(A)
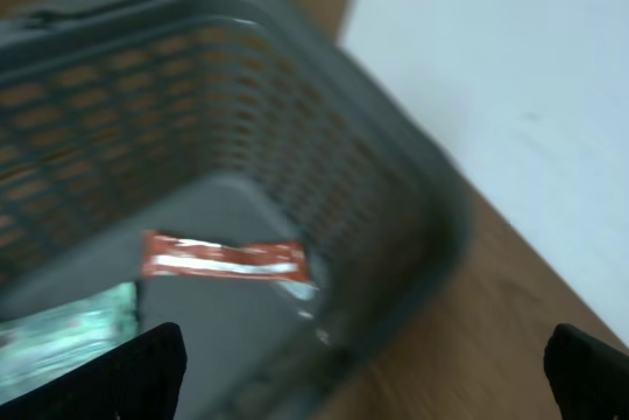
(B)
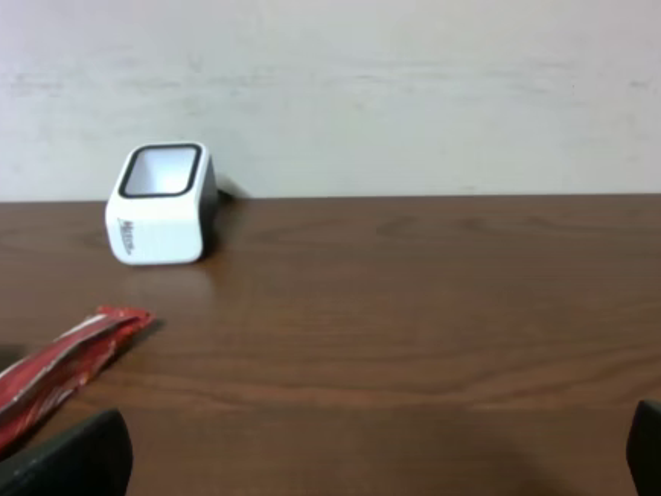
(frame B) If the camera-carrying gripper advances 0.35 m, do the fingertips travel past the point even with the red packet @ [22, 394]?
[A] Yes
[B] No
[A] Yes
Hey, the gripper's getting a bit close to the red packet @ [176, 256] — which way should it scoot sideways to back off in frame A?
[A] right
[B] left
[A] right
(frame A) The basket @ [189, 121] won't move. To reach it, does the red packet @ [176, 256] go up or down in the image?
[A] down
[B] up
[B] up
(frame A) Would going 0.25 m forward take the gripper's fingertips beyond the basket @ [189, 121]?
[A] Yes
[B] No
[B] No
